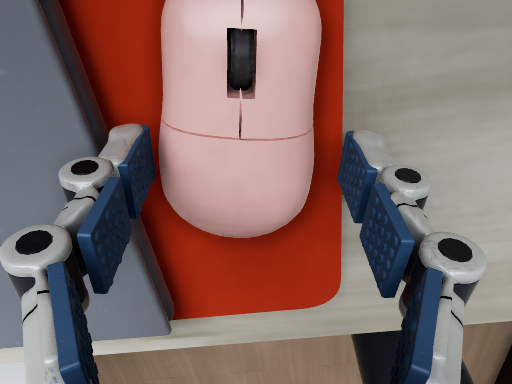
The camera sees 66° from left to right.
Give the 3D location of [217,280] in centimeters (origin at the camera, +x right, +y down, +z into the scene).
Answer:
(-2.3, 5.2, 23.0)

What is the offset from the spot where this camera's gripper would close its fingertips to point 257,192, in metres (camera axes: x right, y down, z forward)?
(0.003, 0.007, 0.007)

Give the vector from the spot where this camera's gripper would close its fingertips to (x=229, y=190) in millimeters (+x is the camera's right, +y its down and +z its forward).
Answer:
(-7, 6, 6)

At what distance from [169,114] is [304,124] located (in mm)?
47

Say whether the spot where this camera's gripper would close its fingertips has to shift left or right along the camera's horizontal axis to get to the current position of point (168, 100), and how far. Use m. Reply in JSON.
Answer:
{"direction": "left", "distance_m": 0.027}

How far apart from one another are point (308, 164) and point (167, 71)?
0.197ft

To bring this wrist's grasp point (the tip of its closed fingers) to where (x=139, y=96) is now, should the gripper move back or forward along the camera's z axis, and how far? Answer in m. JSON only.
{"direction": "forward", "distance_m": 0.024}

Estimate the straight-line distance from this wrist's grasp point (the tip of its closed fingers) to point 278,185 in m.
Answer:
0.013

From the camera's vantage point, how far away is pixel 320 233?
0.209 meters

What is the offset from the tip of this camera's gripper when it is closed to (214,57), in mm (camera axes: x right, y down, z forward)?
(-10, -36, -15)

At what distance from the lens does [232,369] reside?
5.385ft

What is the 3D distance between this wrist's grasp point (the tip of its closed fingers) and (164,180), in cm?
3.6

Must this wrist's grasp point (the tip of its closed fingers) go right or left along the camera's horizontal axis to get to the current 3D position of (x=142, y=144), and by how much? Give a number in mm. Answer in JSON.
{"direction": "left", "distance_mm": 36}

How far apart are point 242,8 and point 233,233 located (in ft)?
0.291

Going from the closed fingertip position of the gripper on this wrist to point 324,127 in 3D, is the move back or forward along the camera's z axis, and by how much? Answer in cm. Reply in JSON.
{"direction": "forward", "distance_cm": 3.3}

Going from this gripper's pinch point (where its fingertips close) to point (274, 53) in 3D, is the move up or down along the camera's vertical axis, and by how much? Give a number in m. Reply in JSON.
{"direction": "up", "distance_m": 0.037}

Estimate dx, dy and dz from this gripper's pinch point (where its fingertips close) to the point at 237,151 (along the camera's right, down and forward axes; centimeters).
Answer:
(-0.3, -0.7, -0.4)

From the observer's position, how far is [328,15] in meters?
0.146

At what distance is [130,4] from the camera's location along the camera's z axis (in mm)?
143

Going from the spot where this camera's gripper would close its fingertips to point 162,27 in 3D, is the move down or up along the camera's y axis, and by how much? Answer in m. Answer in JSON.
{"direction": "up", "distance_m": 0.047}
